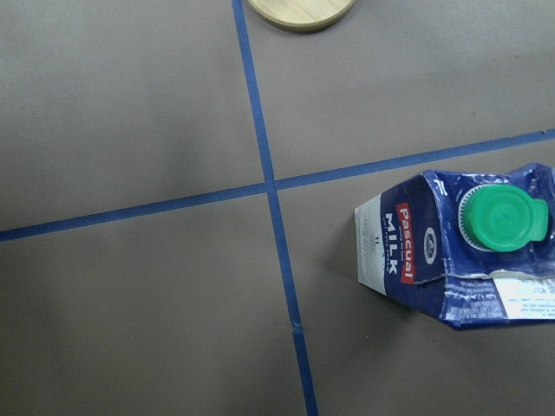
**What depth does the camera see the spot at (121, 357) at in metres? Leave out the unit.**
0.374

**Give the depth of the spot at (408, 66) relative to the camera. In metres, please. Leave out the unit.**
0.391

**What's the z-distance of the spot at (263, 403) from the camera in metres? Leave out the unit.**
0.368

